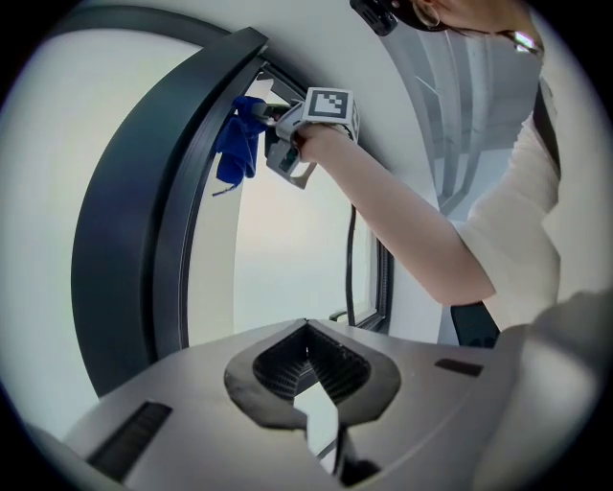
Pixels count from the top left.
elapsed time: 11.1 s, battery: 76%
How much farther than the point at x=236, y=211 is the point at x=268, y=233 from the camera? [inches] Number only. 2.1
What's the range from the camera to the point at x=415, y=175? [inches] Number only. 26.0
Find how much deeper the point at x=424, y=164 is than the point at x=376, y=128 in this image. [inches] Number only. 3.8
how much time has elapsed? 11.1 s
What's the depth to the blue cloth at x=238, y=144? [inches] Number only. 7.6
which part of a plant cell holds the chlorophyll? the chloroplasts
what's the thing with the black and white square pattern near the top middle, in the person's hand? a hand-held gripper with a marker
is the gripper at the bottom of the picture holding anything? no, it looks empty
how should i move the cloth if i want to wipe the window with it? keep it pressed flat and wipe with slow, even strokes.
